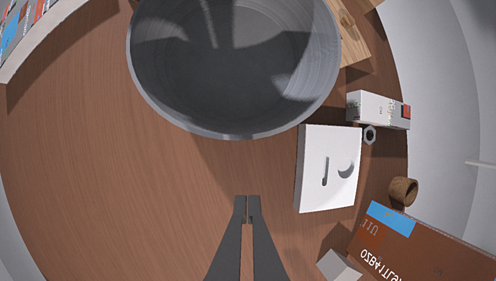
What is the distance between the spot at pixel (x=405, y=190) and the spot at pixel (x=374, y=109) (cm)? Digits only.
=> 11.4
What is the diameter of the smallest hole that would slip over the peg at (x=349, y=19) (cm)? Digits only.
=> 1.5
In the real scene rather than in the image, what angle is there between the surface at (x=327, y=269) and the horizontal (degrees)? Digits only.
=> 90
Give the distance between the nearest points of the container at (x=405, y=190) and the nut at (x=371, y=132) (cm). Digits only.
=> 7.6
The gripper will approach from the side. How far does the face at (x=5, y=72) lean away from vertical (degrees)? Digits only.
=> 0
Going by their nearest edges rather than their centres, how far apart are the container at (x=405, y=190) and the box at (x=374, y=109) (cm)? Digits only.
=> 6.3
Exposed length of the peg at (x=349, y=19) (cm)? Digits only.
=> 0.9
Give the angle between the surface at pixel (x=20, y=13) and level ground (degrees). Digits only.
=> 0
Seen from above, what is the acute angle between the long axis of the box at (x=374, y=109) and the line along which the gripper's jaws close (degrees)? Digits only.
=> 4
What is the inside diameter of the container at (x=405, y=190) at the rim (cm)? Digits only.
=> 3.1
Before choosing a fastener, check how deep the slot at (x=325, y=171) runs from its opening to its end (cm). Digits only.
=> 0.5
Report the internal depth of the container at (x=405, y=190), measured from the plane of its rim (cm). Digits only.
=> 2.9
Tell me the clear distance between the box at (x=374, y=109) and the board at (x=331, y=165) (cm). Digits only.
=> 0.6
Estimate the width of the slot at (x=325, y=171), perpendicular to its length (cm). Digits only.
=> 0.6
